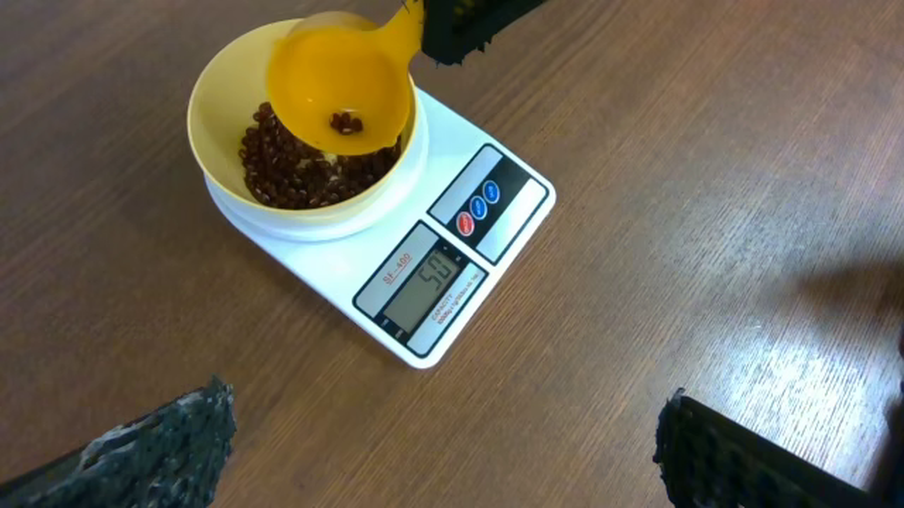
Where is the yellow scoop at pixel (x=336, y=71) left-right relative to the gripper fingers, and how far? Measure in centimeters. left: 5.2
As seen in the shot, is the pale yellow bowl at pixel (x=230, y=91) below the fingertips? no
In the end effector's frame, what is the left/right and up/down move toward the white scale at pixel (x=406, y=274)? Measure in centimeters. left: 2.8 and down: 6.3
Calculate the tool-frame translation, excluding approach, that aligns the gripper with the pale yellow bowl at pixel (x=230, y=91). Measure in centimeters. left: 13.0 and up: 4.1
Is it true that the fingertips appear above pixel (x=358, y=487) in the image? yes
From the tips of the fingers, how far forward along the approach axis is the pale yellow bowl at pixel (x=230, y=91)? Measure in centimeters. 21.2
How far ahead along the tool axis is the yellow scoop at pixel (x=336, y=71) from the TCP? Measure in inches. 6.0
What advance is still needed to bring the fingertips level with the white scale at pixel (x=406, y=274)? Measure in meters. 0.177
